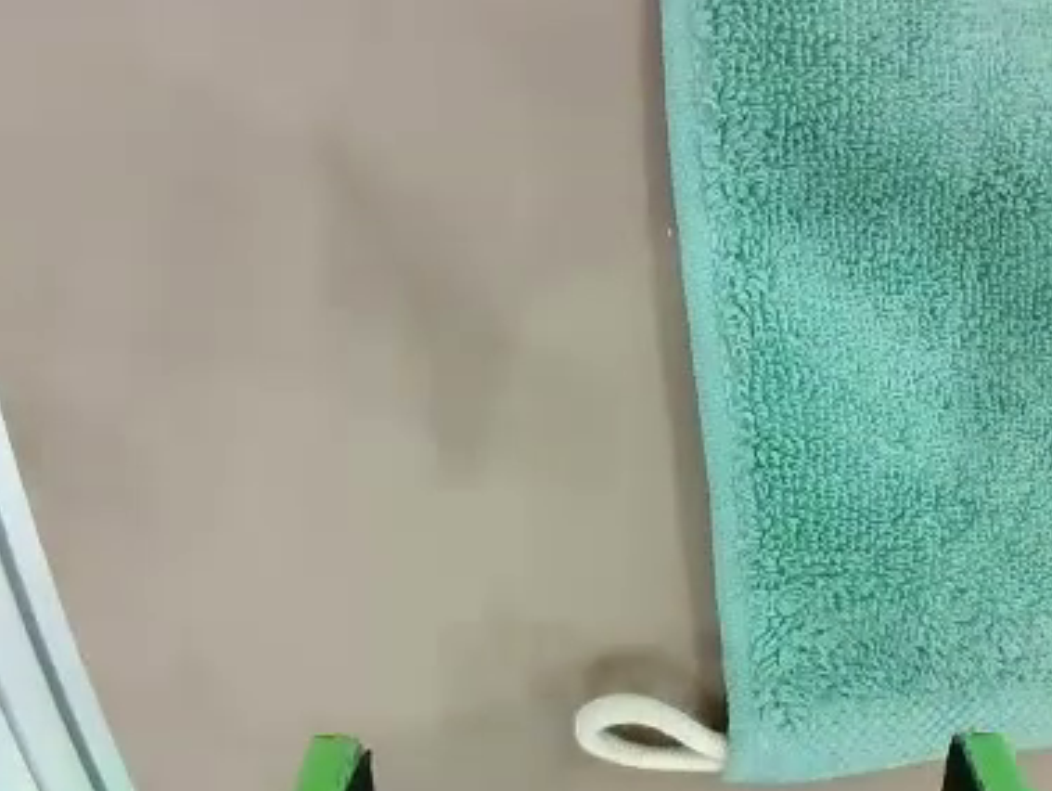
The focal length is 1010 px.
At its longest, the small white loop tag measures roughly 32 millimetres.
